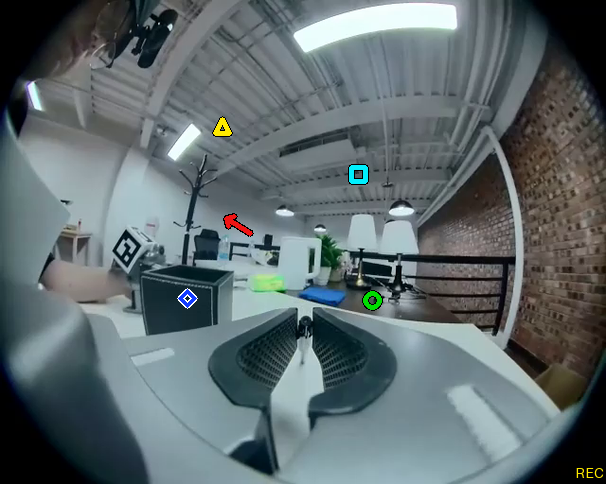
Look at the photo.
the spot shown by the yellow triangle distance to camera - 2.1 metres
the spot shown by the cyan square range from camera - 3.5 metres
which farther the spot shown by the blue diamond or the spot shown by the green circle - the spot shown by the green circle
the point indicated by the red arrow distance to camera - 4.2 metres
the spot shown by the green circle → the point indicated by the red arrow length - 4.7 metres
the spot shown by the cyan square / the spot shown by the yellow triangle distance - 3.4 metres
